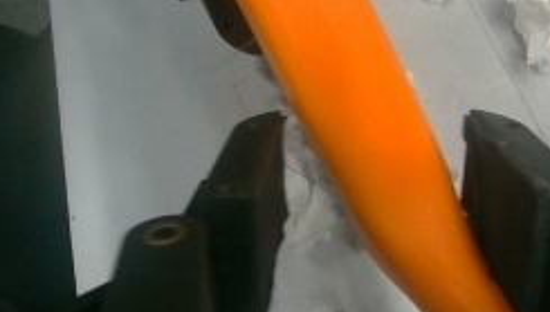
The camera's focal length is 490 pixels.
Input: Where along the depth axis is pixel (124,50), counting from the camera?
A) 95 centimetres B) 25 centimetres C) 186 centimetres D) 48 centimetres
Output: B
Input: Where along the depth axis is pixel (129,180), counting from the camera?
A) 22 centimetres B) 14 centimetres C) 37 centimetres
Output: A
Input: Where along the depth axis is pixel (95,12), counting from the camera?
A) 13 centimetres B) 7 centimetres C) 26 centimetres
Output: C
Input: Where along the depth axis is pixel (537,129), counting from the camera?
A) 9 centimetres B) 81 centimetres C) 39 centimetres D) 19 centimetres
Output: D
